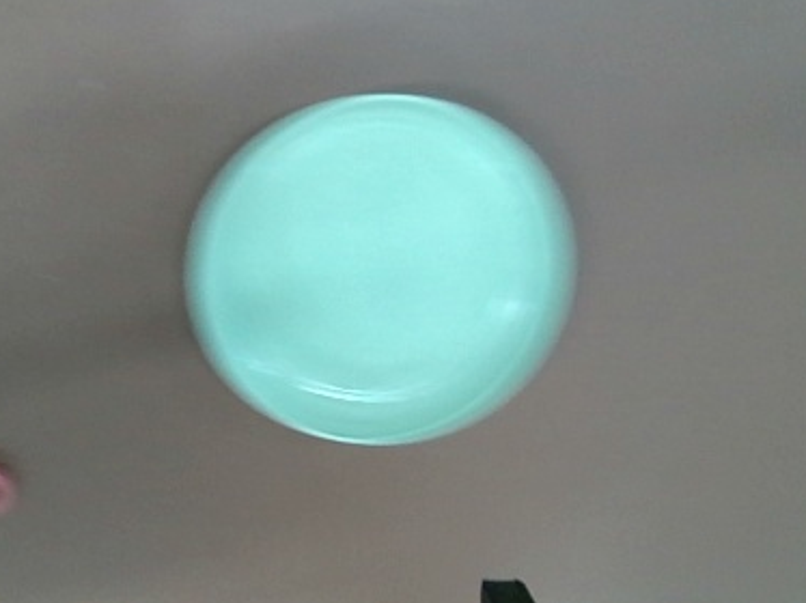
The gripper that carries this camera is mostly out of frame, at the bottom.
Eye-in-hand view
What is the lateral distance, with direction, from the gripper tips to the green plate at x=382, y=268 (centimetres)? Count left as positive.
-6.6
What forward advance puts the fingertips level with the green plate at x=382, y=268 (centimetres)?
31.1
